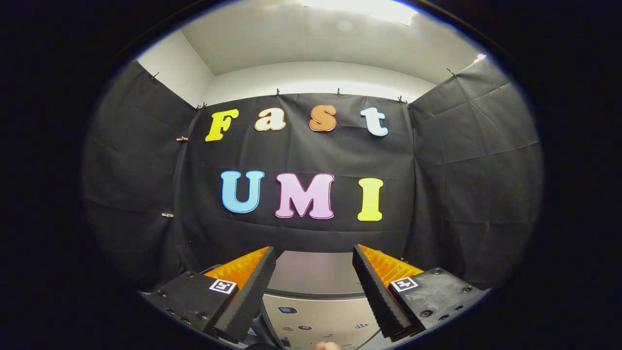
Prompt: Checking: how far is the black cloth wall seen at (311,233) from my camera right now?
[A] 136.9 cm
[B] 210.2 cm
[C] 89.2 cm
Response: C

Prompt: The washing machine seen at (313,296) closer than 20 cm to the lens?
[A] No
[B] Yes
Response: A

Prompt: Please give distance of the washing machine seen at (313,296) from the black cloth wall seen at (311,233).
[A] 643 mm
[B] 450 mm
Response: A

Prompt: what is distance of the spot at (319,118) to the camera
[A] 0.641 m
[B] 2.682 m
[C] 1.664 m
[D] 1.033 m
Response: D

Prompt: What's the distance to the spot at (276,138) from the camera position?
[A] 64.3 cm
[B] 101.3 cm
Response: B

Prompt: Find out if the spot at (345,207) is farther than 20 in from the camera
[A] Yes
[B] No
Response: A

